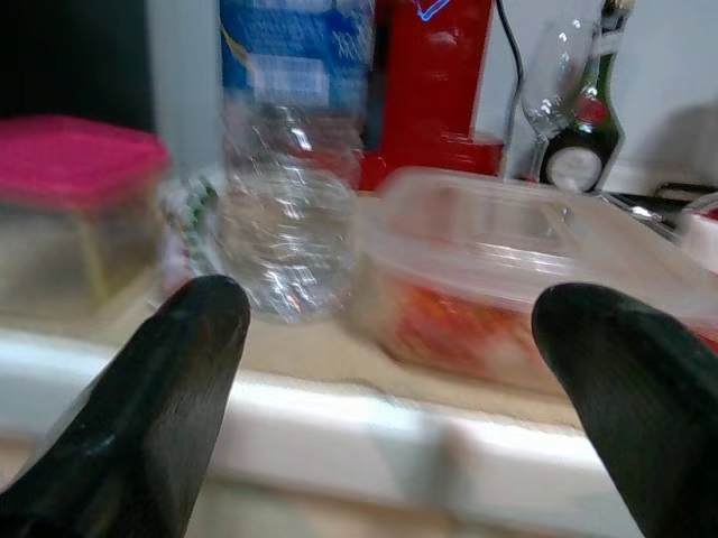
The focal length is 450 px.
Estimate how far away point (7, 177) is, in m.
0.15
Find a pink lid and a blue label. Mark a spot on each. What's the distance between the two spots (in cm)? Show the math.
Pink lid: at (61, 161), depth ≈ 16.6 cm
Blue label: at (290, 50), depth ≈ 15.3 cm
Difference in the image plane ≈ 9.4 cm
Depth difference = 16.6 - 15.3 = 1.3 cm
Distance = √(difference in the image plane² + depth difference²) = √(9.4² + 1.3²) = 9.5 cm
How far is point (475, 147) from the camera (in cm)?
44.3
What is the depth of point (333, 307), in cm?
20.4
